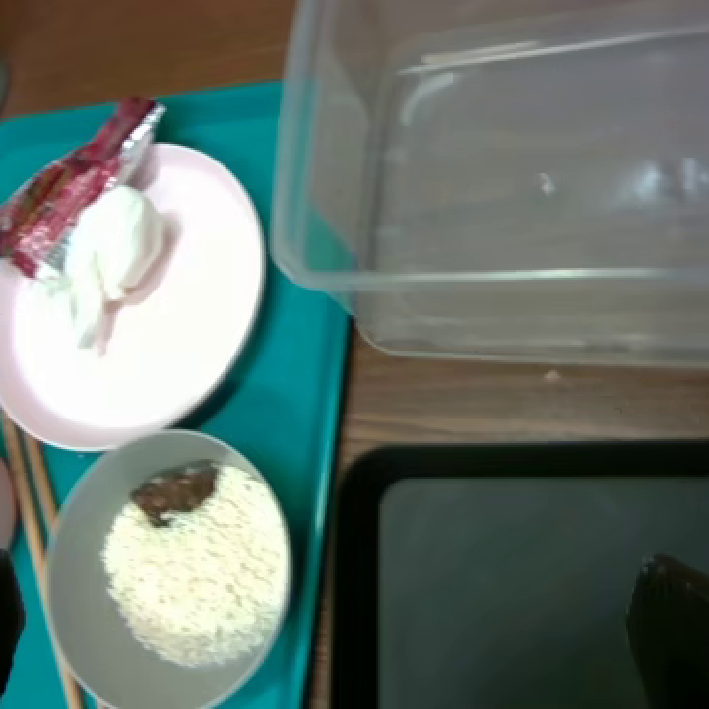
Operator: Please say if the grey-green bowl at (132, 680) is on the left or right of the tool. Answer in a sentence.
Robot: Aligning the TCP with the grey-green bowl at (132, 680) requires a shift to the left.
Operator: Teleop check — nudging the hand 29 centimetres forward, would it still be short of the grey-green bowl at (132, 680)? Return a boolean.
Robot: False
Operator: Would you say the red snack wrapper at (22, 235) is less than 66 centimetres from the gripper's fingertips? Return a boolean.
Robot: True
Operator: Is the grey-green bowl at (132, 680) higher or lower than the gripper's aim point in the wrist camera, and by what distance? Answer in a sentence.
Robot: In the gripper frame, the grey-green bowl at (132, 680)'s up/down displacement from the approach line is 18.2 centimetres down.
